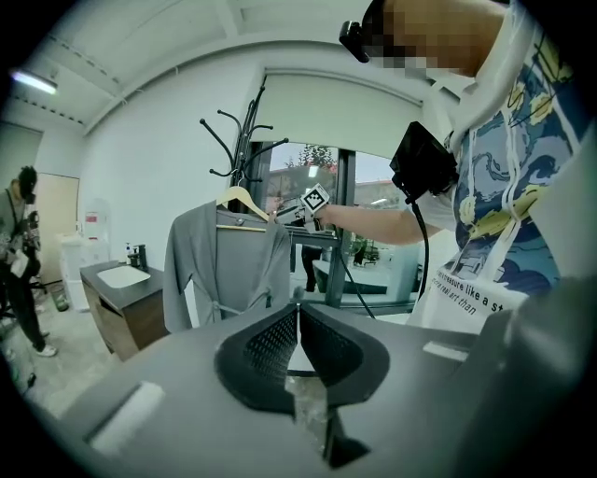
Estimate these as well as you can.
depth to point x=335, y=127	35 inches
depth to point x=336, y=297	40 inches
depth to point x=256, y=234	21 inches
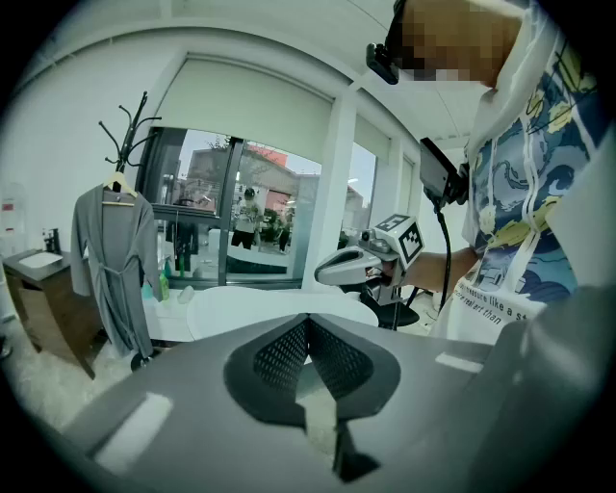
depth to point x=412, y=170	83 inches
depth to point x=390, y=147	67 inches
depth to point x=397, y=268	8 inches
